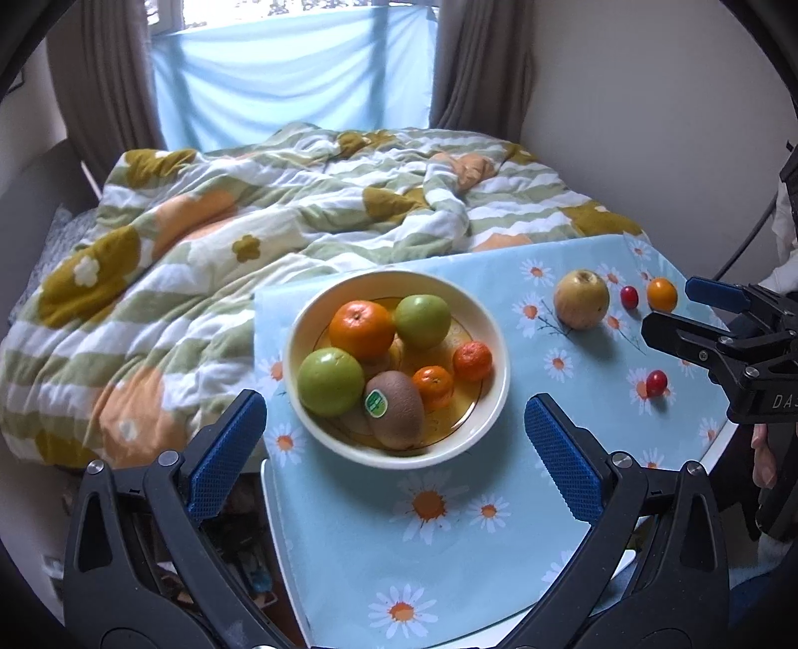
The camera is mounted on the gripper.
Of the white bowl at (375, 285) and the kiwi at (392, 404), the more compact one in real life is the kiwi.
The translation of the daisy-print cloth at (411, 559) that puts it where the white bowl at (375, 285) is, in camera coordinates, is 34 mm to the left, 218 mm up and 145 mm forward.
the depth move for the white bowl at (375, 285) to reach the kiwi, relative to the camera, is closer
Toward the daisy-print cloth at (411, 559), the kiwi must move in the image in this vertical direction: down.
